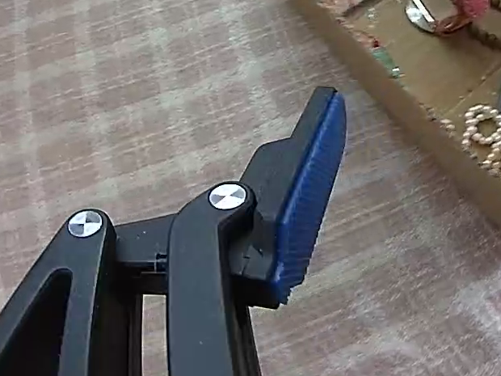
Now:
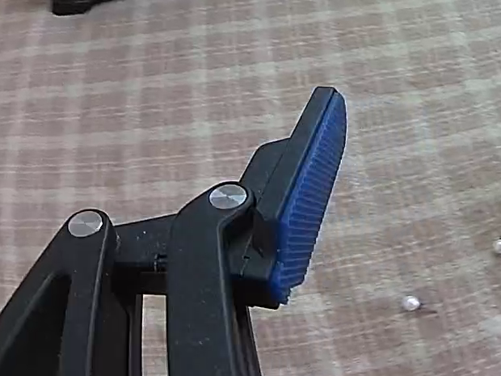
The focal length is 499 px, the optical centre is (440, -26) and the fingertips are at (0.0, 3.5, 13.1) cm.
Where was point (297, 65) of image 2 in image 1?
out of view
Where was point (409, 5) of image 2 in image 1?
out of view
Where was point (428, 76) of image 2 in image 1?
[117, 92]
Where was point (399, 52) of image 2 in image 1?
[86, 63]
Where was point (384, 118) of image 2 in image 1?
[65, 152]
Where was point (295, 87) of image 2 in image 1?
out of view
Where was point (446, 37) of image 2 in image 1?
[141, 37]
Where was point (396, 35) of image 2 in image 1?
[84, 42]
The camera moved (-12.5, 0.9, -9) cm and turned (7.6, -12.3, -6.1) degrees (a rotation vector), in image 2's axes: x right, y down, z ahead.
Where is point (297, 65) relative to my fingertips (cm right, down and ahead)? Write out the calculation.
In image 1: out of view, so can't triangulate
Depth ≈ 32.8 cm
Right of the camera ≈ -9.8 cm
Down from the camera ≈ 6.2 cm
Offset = (right, down, depth) - fingertips = (-9.8, 6.2, 32.8) - (0.0, 3.5, 13.1) = (-9.8, 2.7, 19.7) cm
Would closing now pinch that exact spot? no
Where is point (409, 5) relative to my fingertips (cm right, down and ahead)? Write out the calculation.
In image 1: out of view, so can't triangulate
Depth ≈ 38.2 cm
Right of the camera = (x - centre x) · depth / focal length = (409 - 440) · 38.2 / 499 = -2.4 cm
Down from the camera = (y - centre y) · depth / focal length = (5 - (-26)) · 38.2 / 499 = 2.4 cm
Offset = (right, down, depth) - fingertips = (-2.4, 2.4, 38.2) - (0.0, 3.5, 13.1) = (-2.4, -1.1, 25.1) cm
Would closing now pinch that exact spot? no
